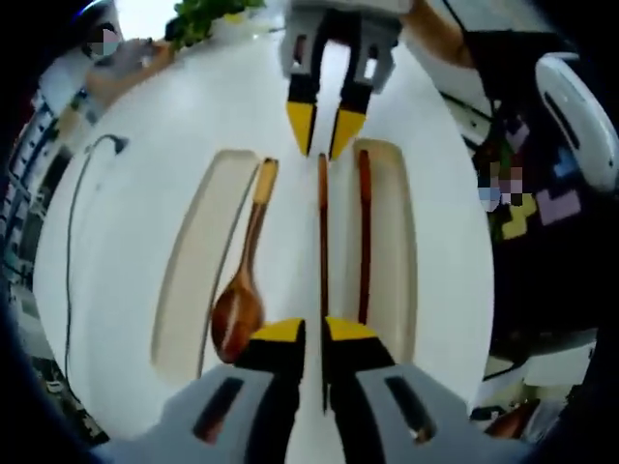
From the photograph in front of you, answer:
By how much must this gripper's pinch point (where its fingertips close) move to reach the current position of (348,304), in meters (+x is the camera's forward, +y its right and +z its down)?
(0.020, 0.028, 0.006)

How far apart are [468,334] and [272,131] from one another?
30.1 cm

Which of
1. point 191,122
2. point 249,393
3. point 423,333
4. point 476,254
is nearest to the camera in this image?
point 249,393

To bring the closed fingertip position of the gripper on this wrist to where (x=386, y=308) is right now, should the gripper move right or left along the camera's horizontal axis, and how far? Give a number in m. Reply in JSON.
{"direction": "right", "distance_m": 0.058}

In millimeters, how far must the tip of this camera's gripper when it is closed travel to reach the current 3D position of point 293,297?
26

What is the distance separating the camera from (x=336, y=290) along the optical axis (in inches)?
5.85

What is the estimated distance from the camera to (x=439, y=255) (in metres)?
0.158

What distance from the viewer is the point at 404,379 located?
0.151ft

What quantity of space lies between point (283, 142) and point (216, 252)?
13.6 cm

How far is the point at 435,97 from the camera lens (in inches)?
10.92

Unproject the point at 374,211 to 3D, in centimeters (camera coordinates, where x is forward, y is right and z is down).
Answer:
(17.4, 5.3, -1.6)

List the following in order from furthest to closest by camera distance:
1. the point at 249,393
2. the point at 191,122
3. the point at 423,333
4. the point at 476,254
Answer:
1. the point at 191,122
2. the point at 476,254
3. the point at 423,333
4. the point at 249,393

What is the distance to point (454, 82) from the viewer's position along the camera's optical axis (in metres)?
1.371

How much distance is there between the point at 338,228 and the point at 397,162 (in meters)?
0.098

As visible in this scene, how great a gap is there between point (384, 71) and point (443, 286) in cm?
18.1

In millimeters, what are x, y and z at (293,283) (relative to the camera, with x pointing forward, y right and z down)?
(151, -17, 42)

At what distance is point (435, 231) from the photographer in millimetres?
167

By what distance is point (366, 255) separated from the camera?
6.18 inches

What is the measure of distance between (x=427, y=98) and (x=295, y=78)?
0.974 feet

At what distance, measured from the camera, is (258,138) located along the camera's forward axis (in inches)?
8.37

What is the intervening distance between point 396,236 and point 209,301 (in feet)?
0.547

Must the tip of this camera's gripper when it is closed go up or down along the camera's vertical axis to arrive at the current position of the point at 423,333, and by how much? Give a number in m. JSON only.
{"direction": "down", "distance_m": 0.035}

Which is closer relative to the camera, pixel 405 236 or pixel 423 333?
pixel 423 333

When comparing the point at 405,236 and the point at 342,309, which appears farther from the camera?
the point at 405,236

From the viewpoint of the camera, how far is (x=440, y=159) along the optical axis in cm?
20.5

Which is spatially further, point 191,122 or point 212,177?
point 191,122

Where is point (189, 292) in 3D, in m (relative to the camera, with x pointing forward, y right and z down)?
(0.145, -0.109, 0.055)
